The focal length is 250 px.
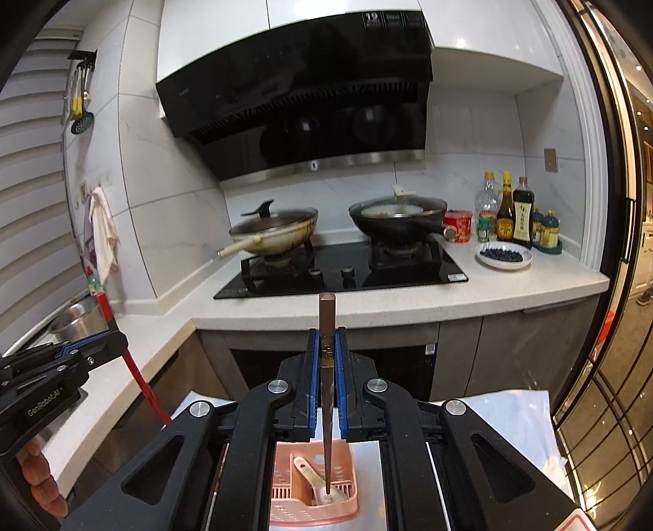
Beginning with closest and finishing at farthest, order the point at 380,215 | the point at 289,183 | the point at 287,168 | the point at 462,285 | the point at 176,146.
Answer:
the point at 462,285 < the point at 380,215 < the point at 176,146 < the point at 287,168 < the point at 289,183

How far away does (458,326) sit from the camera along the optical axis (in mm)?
559

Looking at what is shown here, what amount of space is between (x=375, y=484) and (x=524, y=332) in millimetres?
574

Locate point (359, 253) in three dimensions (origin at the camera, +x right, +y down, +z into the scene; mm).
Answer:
(113, -77, 907)

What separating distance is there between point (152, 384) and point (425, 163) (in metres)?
1.203

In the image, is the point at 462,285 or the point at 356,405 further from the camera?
the point at 462,285

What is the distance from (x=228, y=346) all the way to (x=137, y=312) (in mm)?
386

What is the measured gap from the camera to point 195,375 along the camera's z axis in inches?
25.23

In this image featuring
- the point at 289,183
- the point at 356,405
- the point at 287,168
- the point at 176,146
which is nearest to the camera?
the point at 356,405

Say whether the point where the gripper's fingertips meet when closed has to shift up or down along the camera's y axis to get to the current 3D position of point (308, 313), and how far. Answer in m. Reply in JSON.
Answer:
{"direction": "down", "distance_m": 0.055}

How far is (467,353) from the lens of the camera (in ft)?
1.934

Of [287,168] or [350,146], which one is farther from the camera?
[287,168]

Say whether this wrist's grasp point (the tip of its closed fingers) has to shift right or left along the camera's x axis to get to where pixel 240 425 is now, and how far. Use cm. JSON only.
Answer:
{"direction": "left", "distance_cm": 2.5}

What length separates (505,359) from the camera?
1.903 feet

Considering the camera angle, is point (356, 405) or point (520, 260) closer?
point (356, 405)

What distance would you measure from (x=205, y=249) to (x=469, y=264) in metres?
0.981

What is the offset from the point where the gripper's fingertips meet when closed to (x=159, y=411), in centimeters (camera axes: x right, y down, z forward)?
(-16.2, 9.4, 4.7)

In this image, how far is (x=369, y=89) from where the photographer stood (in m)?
0.624

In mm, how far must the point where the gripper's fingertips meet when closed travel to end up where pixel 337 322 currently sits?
455

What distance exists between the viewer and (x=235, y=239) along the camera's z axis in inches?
30.47

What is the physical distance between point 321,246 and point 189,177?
24.74 inches

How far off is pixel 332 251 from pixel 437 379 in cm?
59.6

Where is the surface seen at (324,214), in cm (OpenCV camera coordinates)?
(-1.6, -26.3, 107.9)

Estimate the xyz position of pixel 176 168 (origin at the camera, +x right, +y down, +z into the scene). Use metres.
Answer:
(-0.567, -0.396, 0.763)

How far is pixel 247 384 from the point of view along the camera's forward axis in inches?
30.19

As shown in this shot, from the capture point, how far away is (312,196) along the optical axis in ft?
3.458

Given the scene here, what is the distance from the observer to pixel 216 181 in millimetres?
1033
